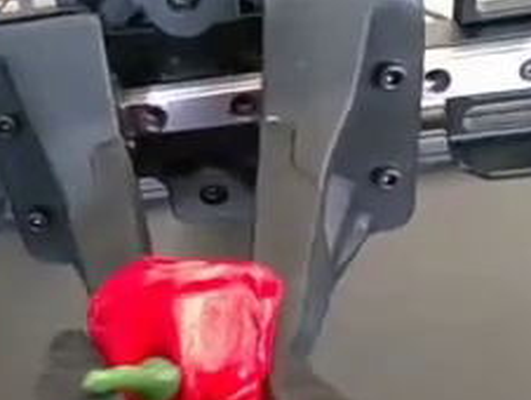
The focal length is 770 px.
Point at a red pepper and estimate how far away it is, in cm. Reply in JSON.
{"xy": [186, 314], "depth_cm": 11.1}
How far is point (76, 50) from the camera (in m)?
0.16
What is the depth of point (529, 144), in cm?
18.3
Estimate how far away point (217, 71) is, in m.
0.17
